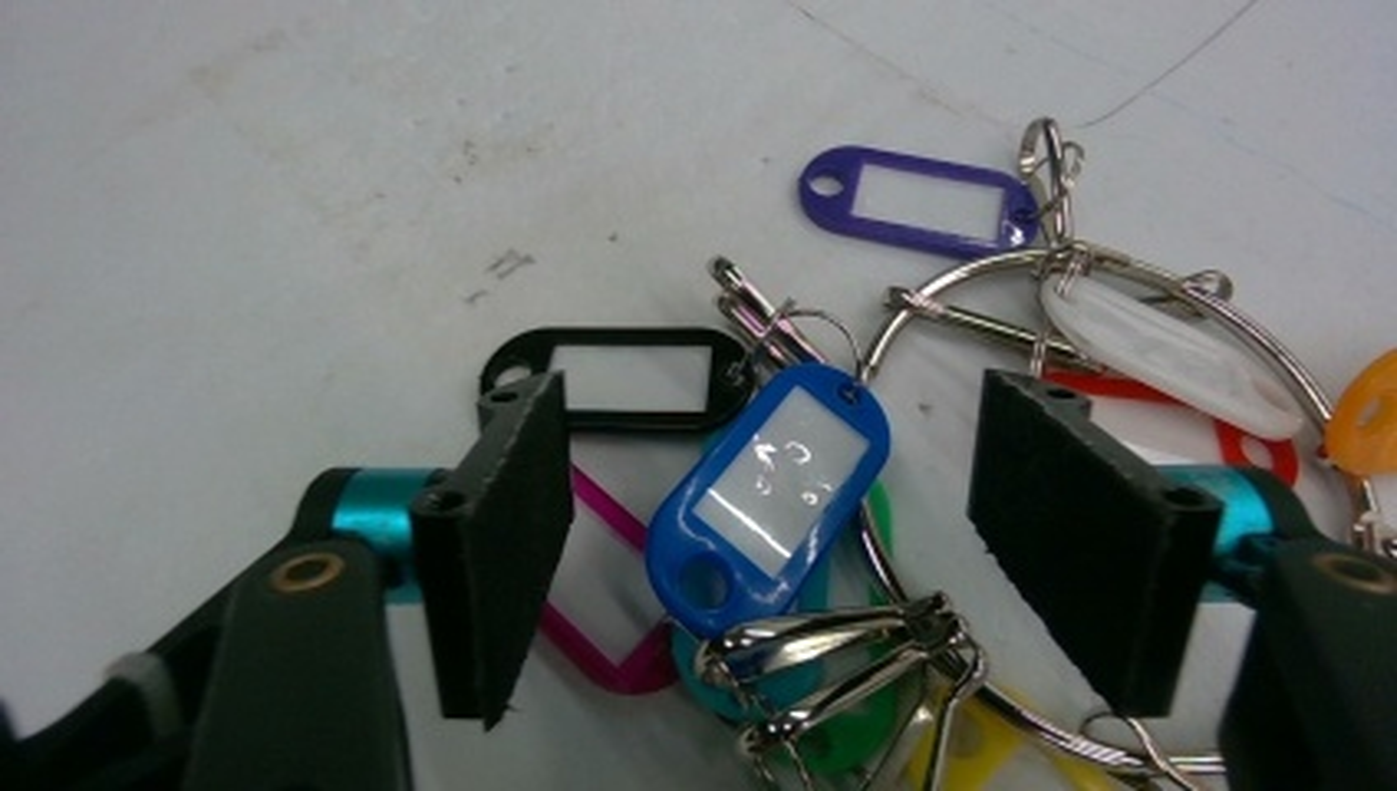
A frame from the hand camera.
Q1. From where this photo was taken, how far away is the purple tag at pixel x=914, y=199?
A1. Approximately 0.144 metres.

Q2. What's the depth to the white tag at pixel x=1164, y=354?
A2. Approximately 0.121 metres.

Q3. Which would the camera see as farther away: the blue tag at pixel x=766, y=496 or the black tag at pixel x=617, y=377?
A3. The black tag.

